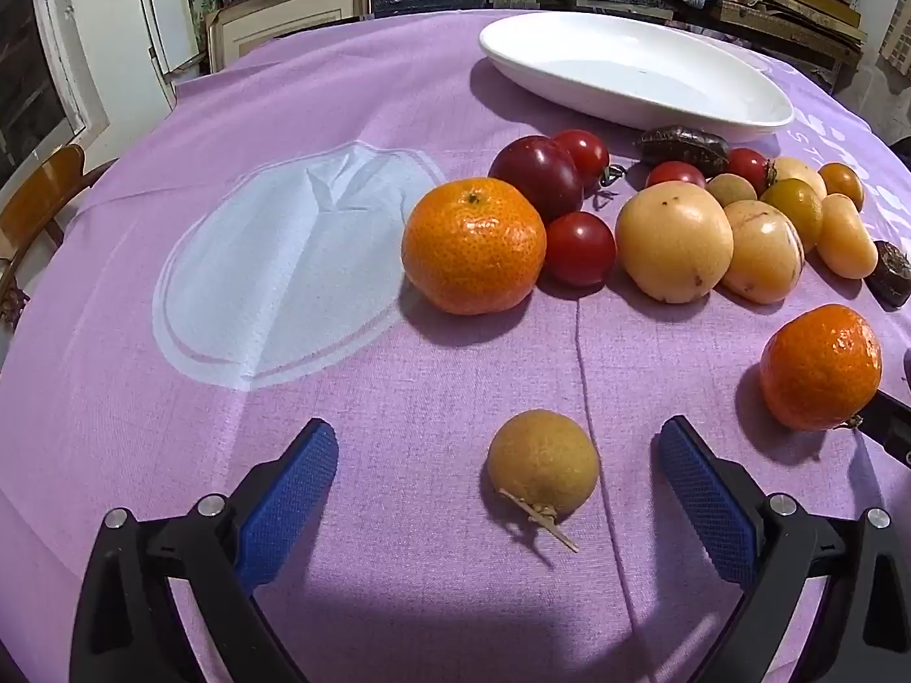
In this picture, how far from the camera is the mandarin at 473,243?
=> 115 mm.
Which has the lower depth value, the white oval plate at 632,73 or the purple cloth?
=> The purple cloth.
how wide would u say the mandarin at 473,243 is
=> 46 mm.
